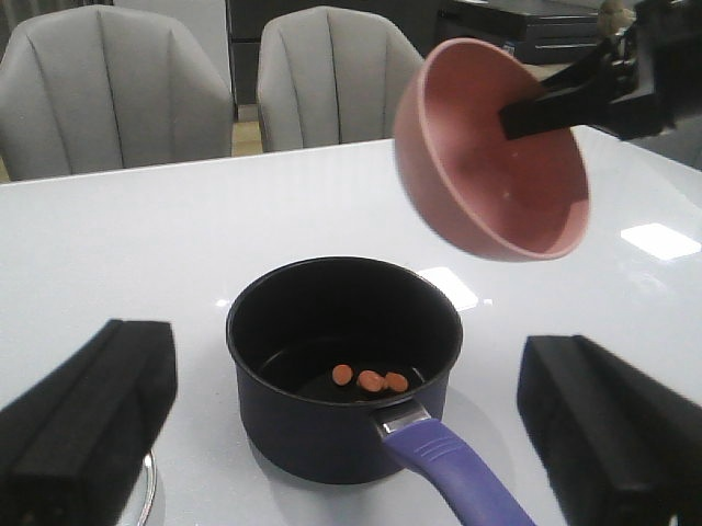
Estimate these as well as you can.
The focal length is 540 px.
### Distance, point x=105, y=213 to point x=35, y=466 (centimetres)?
Approximately 66.6 cm

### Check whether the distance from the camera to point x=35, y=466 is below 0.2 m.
Yep

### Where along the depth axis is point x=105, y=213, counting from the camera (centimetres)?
Approximately 68.1 cm

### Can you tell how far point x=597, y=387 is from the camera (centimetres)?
Approximately 9.0 cm

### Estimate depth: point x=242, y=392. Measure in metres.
Approximately 0.368 m

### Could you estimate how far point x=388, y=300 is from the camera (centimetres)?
Approximately 44.8 cm

